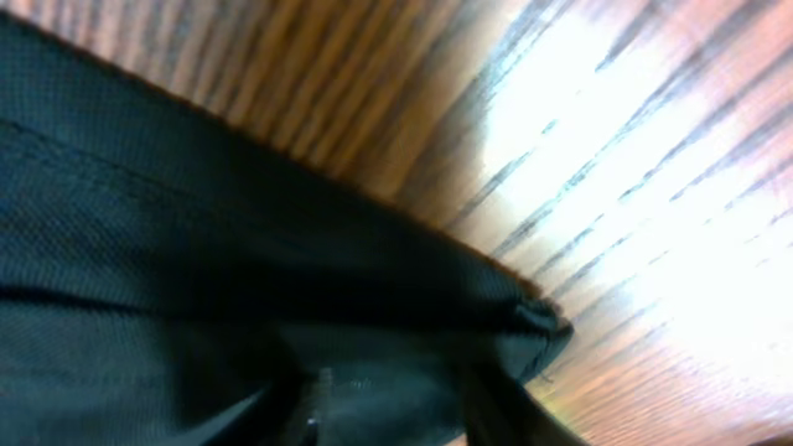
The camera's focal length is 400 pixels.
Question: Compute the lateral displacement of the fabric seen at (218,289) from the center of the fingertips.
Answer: 3.2cm to the left

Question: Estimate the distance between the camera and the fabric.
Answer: 7.5cm

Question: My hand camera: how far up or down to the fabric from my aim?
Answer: 2.8cm up

